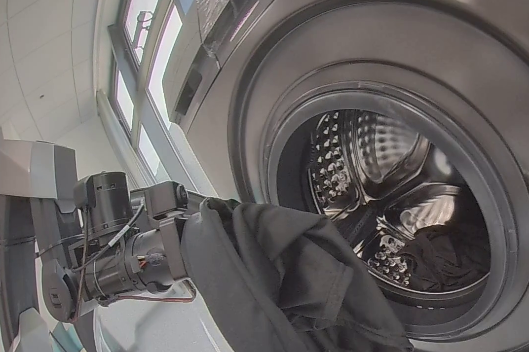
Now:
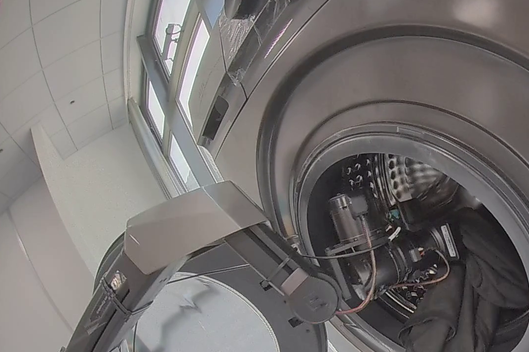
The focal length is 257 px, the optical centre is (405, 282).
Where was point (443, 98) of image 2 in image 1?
[401, 55]
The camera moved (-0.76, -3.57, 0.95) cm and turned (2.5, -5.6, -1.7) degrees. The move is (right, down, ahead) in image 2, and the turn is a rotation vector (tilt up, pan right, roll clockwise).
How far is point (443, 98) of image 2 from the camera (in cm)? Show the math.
Match in image 1: (401, 55)
Lens distortion: too large to triangulate
Depth by eye ≈ 13.7 cm
